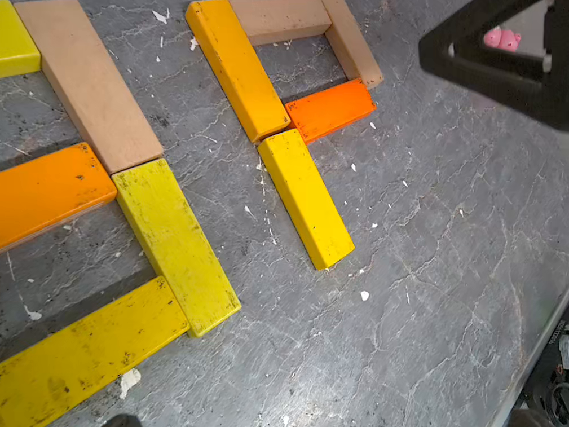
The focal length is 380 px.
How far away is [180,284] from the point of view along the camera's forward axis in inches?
7.91

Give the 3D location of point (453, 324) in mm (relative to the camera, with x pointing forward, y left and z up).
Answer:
(312, -148, -91)

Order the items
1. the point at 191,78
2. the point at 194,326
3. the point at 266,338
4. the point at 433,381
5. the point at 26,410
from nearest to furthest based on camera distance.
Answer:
the point at 26,410 < the point at 194,326 < the point at 266,338 < the point at 191,78 < the point at 433,381

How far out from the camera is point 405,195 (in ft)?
1.073

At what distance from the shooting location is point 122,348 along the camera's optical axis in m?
0.180

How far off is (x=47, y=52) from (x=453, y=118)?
36.1cm

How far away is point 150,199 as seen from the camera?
206mm

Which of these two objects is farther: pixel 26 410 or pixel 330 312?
pixel 330 312

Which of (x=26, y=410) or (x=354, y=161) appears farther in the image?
(x=354, y=161)

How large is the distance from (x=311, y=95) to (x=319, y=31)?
0.191ft

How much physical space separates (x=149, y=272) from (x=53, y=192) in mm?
56

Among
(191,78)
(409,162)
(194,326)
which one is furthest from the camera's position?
(409,162)

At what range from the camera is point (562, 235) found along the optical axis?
0.460 meters

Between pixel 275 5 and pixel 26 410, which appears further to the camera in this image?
pixel 275 5

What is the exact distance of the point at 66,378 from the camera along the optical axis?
6.61 inches

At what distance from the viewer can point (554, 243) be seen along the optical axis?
442 mm

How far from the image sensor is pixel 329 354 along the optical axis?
0.247 m

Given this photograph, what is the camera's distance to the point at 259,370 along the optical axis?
22.1 centimetres

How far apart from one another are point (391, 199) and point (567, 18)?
0.638 feet

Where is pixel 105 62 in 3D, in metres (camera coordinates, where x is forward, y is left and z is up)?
(0.216, 0.093, 0.074)

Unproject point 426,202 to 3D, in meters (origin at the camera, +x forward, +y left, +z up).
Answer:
(0.339, -0.133, 0.010)

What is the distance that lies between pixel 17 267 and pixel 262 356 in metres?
0.128

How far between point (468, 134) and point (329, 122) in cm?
21.0
